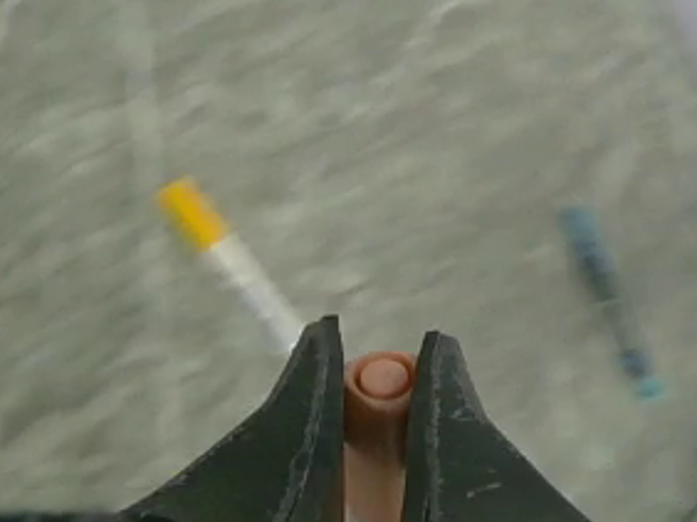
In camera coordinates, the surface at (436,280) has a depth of nineteen inches.
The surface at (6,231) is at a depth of fifteen inches.
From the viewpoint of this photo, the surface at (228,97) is seventeen inches away.
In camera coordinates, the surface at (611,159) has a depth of twenty-three inches.
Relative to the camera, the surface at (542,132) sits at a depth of twenty-two inches.
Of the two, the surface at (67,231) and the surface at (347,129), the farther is the surface at (347,129).
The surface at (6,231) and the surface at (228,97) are five inches apart.
